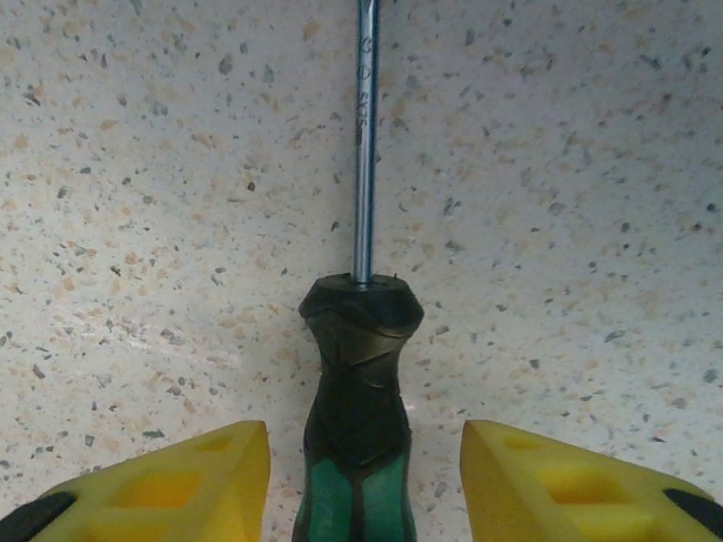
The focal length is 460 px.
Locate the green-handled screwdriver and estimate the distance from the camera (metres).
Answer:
[359,459], 0.096 metres

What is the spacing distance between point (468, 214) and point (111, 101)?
0.288 feet

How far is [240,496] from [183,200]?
0.069 meters

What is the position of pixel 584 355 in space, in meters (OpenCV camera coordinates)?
(0.057, 0.022, 0.118)

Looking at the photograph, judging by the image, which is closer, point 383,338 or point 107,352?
point 383,338

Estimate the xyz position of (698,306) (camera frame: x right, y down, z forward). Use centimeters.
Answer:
(8.5, 0.9, 11.5)

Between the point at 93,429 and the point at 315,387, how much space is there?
6.1 centimetres

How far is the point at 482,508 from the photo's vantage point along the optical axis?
0.261 ft

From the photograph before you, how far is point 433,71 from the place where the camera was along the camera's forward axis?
104 millimetres

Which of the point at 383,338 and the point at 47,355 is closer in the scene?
the point at 383,338

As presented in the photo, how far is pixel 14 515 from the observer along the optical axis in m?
0.059

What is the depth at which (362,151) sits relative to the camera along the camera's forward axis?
0.098 meters

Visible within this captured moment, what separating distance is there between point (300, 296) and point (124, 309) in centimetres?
4.5

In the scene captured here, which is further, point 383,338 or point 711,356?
point 711,356

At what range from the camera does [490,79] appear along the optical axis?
0.344 ft

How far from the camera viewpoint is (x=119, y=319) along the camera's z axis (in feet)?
0.379

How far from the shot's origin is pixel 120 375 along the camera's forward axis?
0.119 m

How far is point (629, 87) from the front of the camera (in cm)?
10.5
